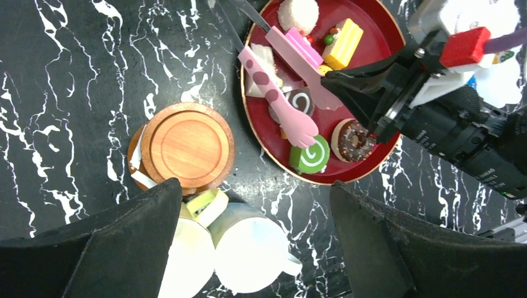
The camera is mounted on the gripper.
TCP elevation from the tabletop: 22.2cm
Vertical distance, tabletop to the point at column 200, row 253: 11.3cm
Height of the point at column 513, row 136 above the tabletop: 25.2cm
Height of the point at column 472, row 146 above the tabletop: 22.5cm
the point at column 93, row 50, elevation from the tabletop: 0.0cm
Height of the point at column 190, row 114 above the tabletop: 4.1cm
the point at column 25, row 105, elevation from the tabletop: 0.0cm
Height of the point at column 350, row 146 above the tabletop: 3.4cm
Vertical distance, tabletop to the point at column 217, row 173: 4.3cm
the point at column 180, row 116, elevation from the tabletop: 4.1cm
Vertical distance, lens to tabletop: 36.0cm
